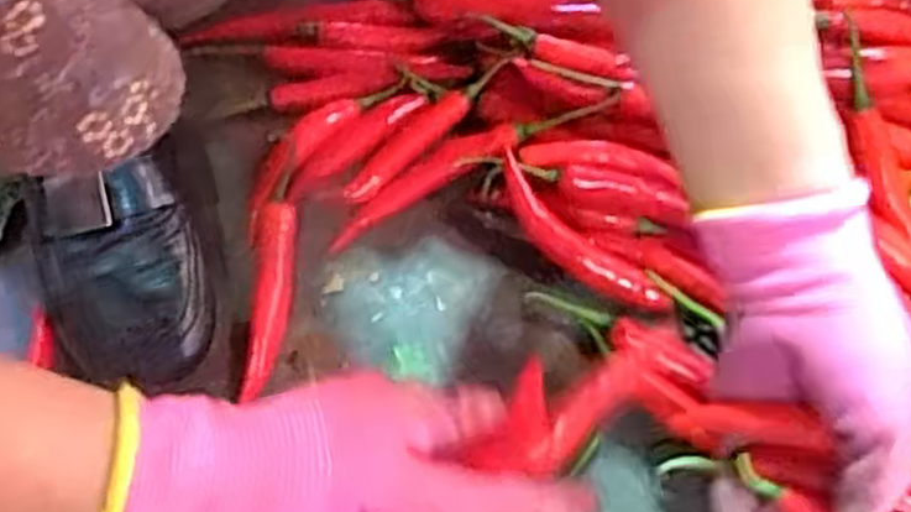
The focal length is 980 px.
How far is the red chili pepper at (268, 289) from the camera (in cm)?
52.8
